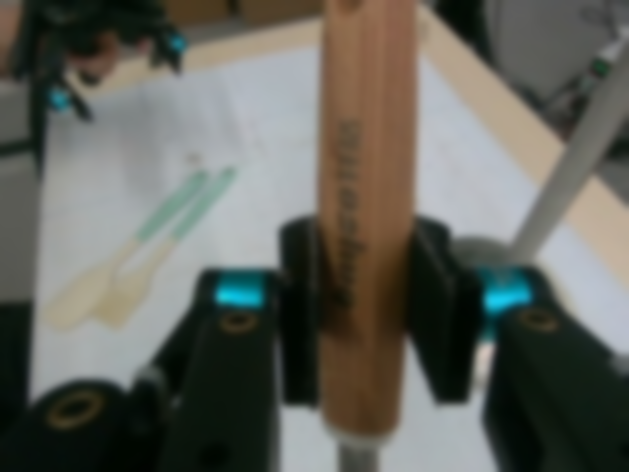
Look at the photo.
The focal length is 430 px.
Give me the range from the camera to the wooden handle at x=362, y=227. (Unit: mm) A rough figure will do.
89 mm.
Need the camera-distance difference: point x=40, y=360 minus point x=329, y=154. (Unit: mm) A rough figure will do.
268 mm.
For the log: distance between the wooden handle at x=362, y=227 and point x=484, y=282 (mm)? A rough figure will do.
26 mm.
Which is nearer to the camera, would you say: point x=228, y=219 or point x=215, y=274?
Point x=215, y=274.
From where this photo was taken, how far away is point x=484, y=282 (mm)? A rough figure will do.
79 mm.
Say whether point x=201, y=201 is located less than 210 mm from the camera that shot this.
Nope.
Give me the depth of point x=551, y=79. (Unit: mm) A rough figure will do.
1540 mm.
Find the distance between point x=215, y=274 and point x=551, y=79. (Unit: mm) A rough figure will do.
1797 mm.
